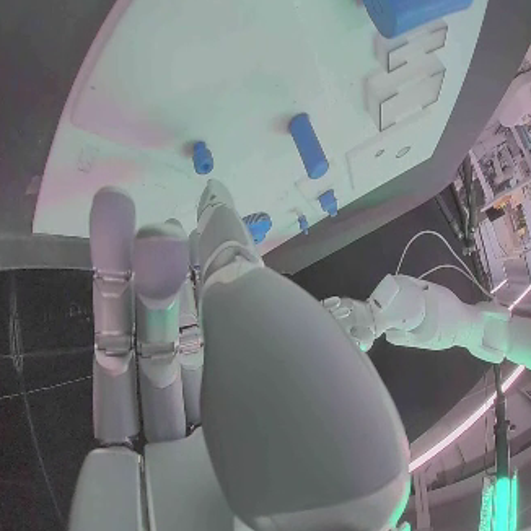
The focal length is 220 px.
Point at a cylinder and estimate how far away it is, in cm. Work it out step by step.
Pixel: (302, 131)
Opposite edges: (296, 117), (321, 177)
Span in the image = √((321 - 296)² + (177 - 117)²) = 65 px
Actual span ≈ 4.2 cm
Distance = focal length × actual span / span in the image = 220 × 4.2 / 65 = 14.2 cm
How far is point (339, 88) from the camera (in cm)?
13.6
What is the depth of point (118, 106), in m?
0.091
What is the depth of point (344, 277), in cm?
72.4
